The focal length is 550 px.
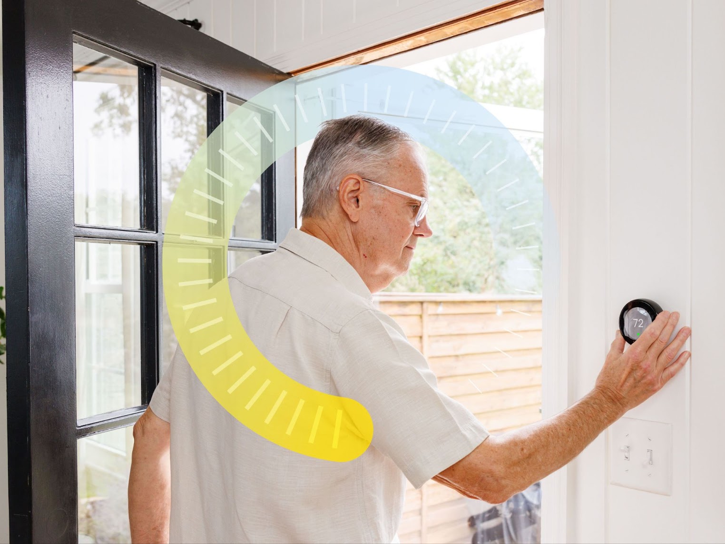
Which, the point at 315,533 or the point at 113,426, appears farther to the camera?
the point at 113,426

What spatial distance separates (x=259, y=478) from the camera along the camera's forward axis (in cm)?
80

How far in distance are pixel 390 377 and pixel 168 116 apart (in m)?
0.96

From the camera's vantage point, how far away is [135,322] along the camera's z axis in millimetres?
1283

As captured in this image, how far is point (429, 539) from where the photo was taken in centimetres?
318

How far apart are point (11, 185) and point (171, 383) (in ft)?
1.43

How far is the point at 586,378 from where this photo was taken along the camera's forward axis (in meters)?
1.06

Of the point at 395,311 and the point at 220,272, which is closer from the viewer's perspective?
the point at 220,272

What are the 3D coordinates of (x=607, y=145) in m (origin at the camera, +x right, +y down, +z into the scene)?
(0.46, -0.24, 1.03)

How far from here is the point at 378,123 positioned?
0.96 metres

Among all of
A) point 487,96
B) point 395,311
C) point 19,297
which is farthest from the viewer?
point 487,96

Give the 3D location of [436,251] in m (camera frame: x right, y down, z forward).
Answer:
(0.58, -0.16, 4.30)

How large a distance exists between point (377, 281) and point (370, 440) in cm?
35

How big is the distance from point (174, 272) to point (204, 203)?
0.74ft

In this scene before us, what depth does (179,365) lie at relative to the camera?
3.14ft

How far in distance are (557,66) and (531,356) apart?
2124 mm

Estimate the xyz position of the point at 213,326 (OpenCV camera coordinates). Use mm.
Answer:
(-258, 94, 946)

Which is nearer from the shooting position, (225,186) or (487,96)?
(225,186)

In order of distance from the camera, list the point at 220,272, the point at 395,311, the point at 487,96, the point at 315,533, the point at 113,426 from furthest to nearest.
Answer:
the point at 487,96 → the point at 395,311 → the point at 220,272 → the point at 113,426 → the point at 315,533

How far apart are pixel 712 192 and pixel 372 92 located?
0.74 meters

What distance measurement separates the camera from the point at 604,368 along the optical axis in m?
0.93

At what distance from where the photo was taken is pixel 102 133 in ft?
3.91

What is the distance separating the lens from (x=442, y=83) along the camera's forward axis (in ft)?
3.59
